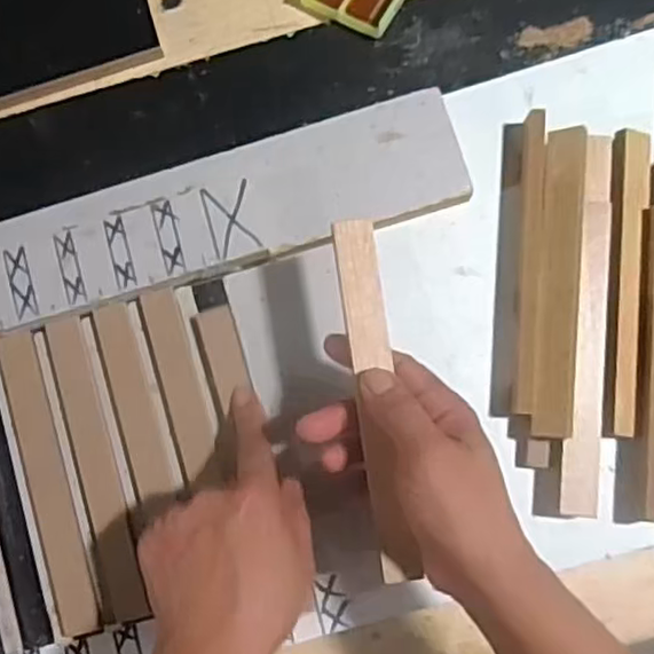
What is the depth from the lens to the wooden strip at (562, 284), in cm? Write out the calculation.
Opposite edges: (567, 129), (550, 440)
True size parallel to the image plane ~ 18.1 cm
Size in the image = sqrt((567 - 550)**2 + (440 - 129)**2) = 311 px
Focal length ~ 720 px
Distance from the camera = focal length * true size / size in the image = 720 * 18.1 / 311 = 41.9 cm
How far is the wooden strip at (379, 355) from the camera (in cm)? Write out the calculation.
Opposite edges: (351, 220), (404, 582)
True size parallel to the image plane ~ 18.5 cm
Size in the image = sqrt((404 - 351)**2 + (582 - 220)**2) = 366 px
Distance from the camera = focal length * true size / size in the image = 720 * 18.5 / 366 = 36.4 cm
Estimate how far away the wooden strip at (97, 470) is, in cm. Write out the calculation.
Opposite edges: (63, 317), (130, 622)
True size parallel to the image plane ~ 18.9 cm
Size in the image = sqrt((130 - 63)**2 + (622 - 317)**2) = 312 px
Distance from the camera = focal length * true size / size in the image = 720 * 18.9 / 312 = 43.6 cm
